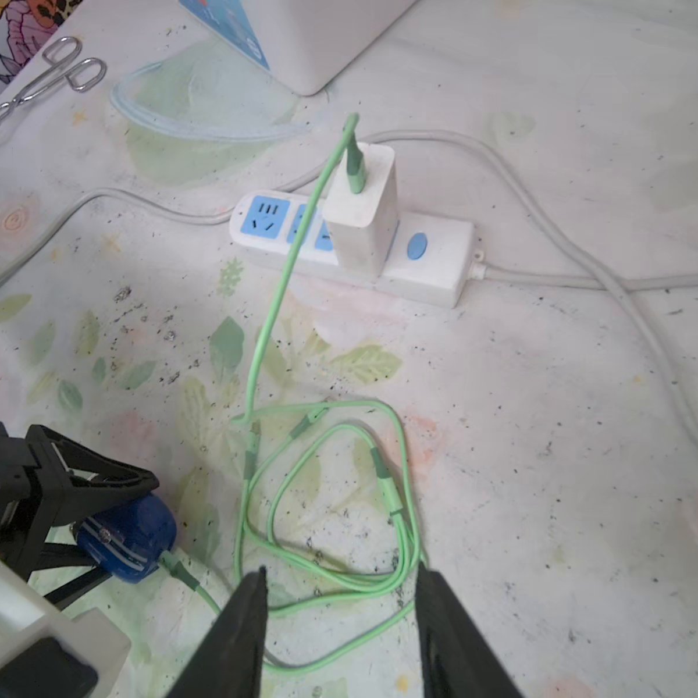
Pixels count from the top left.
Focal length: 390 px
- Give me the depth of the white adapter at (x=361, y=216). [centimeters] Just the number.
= 22.8
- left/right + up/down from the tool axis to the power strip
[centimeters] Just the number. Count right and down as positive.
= [+6.0, -3.0]
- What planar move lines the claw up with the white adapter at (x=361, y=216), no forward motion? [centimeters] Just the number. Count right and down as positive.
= [+0.9, -5.8]
